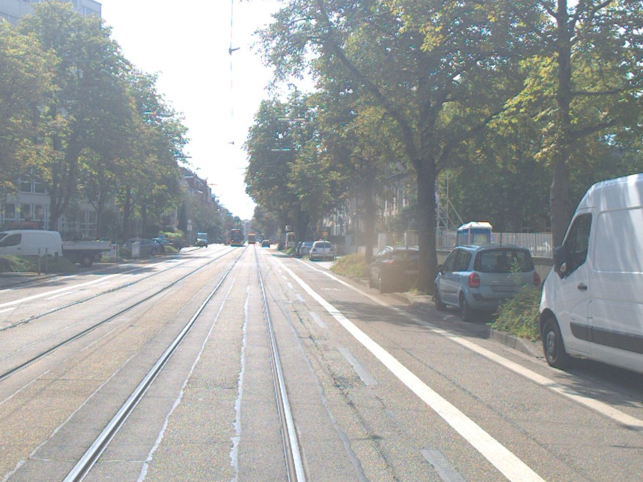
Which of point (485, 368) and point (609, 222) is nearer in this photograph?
point (609, 222)

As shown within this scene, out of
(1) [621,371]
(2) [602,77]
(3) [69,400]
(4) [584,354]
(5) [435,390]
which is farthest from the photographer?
(2) [602,77]

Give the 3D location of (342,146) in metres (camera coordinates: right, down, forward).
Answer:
(0.95, -4.09, 37.27)

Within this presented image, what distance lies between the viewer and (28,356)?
10.5 m

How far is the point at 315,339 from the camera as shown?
13.0m

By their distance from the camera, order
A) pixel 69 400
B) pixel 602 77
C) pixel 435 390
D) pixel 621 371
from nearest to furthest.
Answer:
pixel 69 400 < pixel 435 390 < pixel 621 371 < pixel 602 77

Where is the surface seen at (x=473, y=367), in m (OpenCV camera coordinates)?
(1.98, 1.57, 10.76)

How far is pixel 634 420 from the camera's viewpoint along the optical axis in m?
7.84

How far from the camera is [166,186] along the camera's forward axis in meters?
77.8

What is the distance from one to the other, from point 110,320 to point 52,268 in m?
21.1

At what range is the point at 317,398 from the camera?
8.17 meters

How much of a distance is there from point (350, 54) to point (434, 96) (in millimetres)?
4151

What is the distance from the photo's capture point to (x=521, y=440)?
6748mm

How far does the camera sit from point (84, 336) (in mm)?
12737

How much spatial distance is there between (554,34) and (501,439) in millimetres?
8863

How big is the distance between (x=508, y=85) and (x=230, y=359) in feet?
47.2

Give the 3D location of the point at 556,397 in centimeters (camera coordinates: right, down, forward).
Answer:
(253, 161, 895)

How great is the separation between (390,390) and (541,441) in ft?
7.25

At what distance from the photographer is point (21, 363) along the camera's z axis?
9.88m

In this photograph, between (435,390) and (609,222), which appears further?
(609,222)

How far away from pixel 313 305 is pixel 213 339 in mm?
7474

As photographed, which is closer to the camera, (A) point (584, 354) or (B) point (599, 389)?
(B) point (599, 389)

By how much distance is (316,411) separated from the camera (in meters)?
7.41
